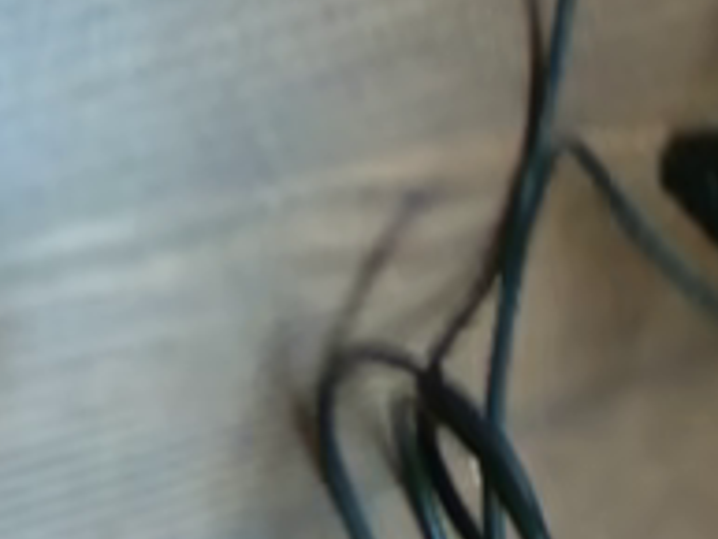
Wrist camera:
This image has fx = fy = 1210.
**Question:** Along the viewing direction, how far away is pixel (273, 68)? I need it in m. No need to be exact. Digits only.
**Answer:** 0.29

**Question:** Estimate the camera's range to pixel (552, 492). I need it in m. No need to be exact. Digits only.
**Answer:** 0.32

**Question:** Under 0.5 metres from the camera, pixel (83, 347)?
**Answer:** Yes

